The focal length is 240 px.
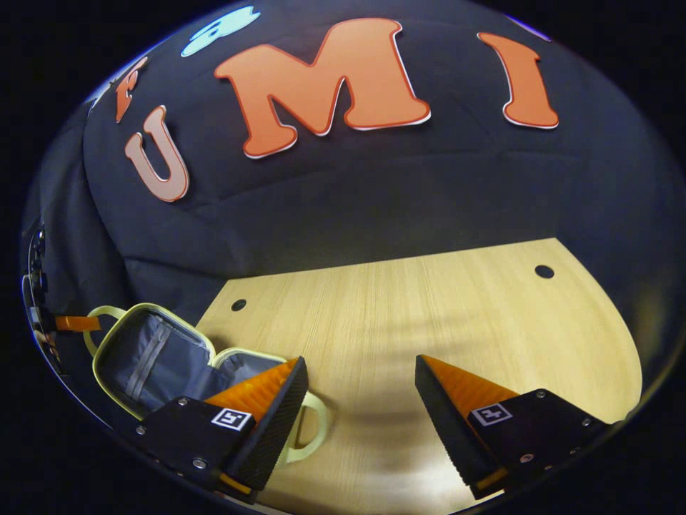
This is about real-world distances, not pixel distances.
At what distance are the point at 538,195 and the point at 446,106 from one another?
0.339 metres

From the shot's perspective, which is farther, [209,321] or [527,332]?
[209,321]

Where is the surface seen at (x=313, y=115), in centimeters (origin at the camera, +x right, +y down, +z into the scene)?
(-5.7, -29.5, 34.1)

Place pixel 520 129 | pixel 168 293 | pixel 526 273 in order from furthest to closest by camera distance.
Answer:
pixel 168 293
pixel 526 273
pixel 520 129

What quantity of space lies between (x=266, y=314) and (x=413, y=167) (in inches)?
20.89

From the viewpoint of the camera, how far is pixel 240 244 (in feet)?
2.026

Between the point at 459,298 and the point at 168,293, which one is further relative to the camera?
the point at 168,293

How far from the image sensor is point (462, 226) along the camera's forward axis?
50.6 centimetres

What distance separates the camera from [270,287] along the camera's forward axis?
665 millimetres

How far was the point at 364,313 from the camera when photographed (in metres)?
0.484

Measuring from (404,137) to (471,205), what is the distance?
9.33 inches

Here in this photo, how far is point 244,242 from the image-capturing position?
1.993ft

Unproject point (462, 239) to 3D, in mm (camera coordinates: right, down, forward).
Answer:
(312, -54, 539)

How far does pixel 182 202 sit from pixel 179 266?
297 millimetres

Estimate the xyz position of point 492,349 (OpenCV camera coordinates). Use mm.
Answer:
(267, 185, 314)

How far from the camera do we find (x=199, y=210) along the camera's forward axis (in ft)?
1.737

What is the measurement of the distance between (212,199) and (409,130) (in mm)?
491

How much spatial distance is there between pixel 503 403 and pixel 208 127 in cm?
61.3

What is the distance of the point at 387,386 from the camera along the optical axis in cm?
32.0

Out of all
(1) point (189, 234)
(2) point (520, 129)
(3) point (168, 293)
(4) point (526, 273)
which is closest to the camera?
(2) point (520, 129)

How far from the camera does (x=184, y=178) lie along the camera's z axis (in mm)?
447

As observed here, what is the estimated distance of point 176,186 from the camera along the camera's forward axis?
1.515ft

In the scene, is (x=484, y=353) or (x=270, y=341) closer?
(x=484, y=353)
